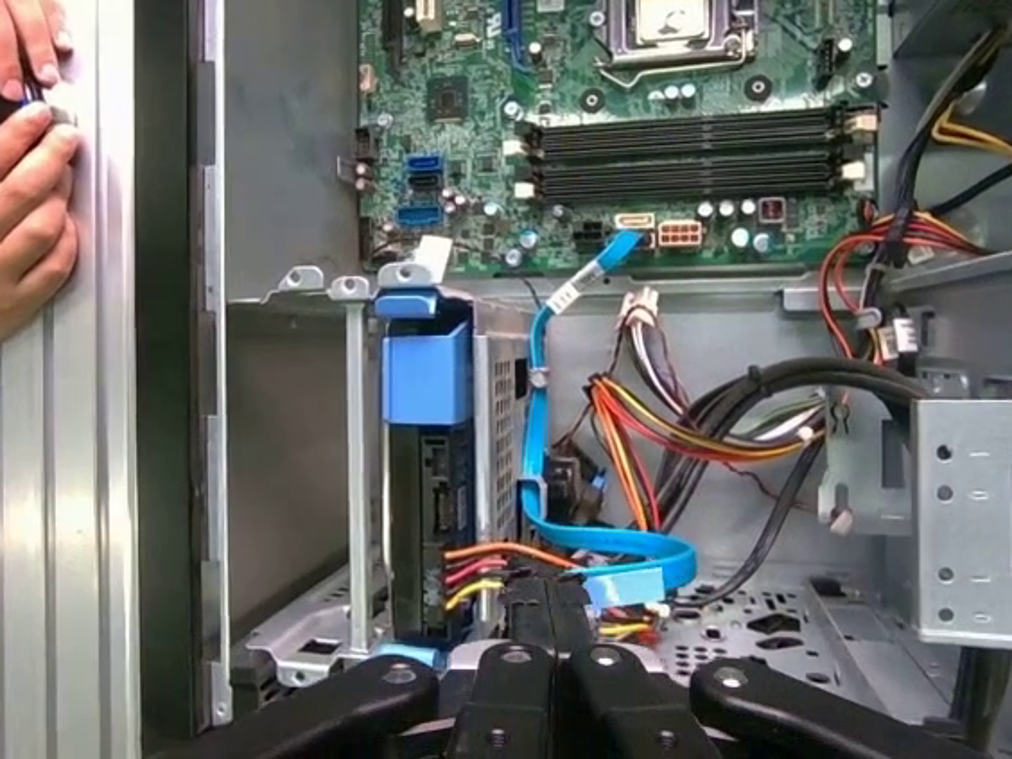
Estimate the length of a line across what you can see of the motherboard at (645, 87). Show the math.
Physical span: about 24.7 cm
Opposite edges: (359, 87), (878, 87)
Apparent span = 878 - 359 = 519 px
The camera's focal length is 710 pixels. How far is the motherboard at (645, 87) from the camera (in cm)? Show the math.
Distance = focal length * physical span / apparent span = 710 * 24.7 / 519 = 33.8 cm
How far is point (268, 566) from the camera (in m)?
0.27
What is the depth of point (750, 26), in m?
0.33
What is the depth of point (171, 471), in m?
0.21
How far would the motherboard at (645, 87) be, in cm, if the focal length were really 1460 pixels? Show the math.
Distance = focal length * physical span / apparent span = 1460 * 24.7 / 519 = 69.5 cm
